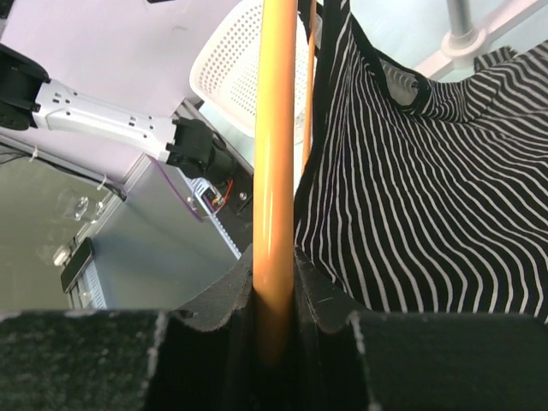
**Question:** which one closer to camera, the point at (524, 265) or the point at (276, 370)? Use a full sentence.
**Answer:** For the point at (524, 265) versus the point at (276, 370), closer to the camera is the point at (276, 370).

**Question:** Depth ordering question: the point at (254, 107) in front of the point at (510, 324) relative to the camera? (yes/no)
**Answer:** No.

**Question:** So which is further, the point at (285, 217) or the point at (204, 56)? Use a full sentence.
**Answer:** Looking at the point at (285, 217) and the point at (204, 56), the one further back is the point at (204, 56).

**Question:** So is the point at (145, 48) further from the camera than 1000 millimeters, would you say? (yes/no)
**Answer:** No.

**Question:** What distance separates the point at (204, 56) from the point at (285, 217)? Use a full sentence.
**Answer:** The distance of the point at (204, 56) from the point at (285, 217) is about 722 millimeters.

